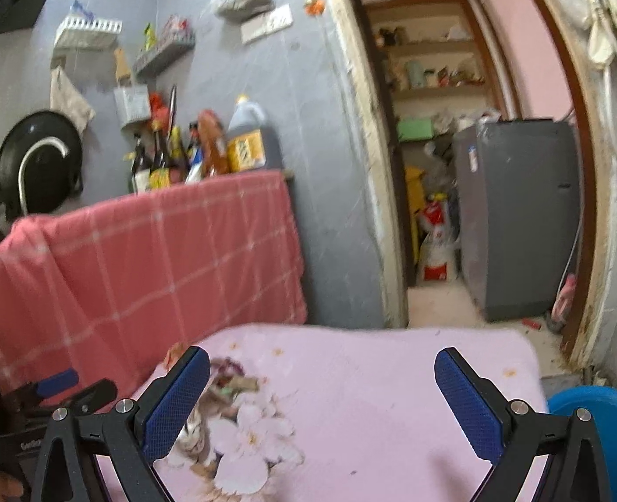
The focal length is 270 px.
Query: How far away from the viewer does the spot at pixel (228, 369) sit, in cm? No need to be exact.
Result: The camera sees the spot at pixel (228, 369) at a depth of 27 centimetres.
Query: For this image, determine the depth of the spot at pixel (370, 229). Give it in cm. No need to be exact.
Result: From where the picture was taken, the spot at pixel (370, 229) is about 70 centimetres away.
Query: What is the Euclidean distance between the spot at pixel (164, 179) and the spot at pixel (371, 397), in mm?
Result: The vector from the spot at pixel (164, 179) to the spot at pixel (371, 397) has a length of 732 millimetres.
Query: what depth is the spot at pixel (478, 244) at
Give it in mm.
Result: The z-distance from the camera to the spot at pixel (478, 244) is 1017 millimetres.
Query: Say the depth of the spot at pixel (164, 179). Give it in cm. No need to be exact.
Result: Measured from the camera, the spot at pixel (164, 179) is 67 centimetres away.
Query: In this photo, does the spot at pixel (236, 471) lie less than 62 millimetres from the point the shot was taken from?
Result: nope
